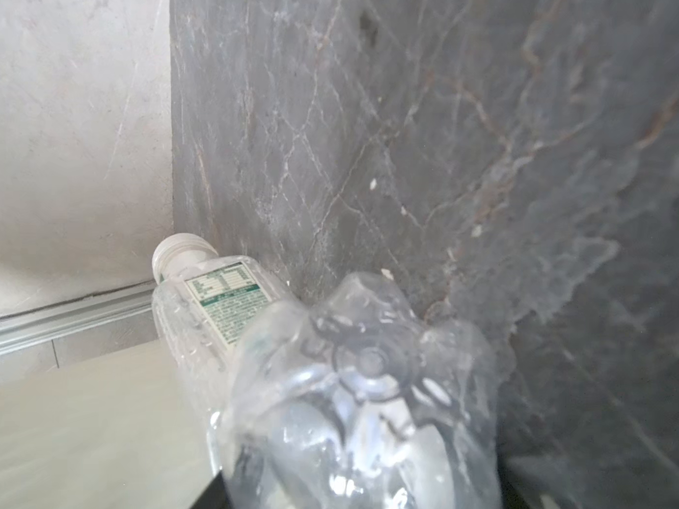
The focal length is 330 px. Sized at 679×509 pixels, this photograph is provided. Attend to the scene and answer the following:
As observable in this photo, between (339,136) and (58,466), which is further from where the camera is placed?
(58,466)

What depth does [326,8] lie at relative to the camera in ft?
0.333

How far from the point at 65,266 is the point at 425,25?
532 mm

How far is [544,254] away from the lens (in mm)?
63

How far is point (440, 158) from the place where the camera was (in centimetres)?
7.9

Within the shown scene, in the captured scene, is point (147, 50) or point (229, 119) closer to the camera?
point (229, 119)

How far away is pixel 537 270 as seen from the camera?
6.5 cm

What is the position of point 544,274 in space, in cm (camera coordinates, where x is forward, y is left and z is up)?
(6.4, -4.2, -0.4)

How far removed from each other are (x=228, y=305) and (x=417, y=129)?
0.107 metres

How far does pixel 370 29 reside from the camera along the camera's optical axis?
89mm

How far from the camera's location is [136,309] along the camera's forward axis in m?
0.556

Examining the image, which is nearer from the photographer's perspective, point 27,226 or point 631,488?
point 631,488

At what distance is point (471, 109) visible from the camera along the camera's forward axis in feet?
0.230

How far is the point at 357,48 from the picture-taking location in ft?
0.310

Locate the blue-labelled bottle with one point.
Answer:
(365, 364)

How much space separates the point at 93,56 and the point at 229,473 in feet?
1.015

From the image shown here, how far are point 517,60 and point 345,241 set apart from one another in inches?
2.92

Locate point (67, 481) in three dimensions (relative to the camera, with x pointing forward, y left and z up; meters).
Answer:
(0.192, 0.152, -0.120)
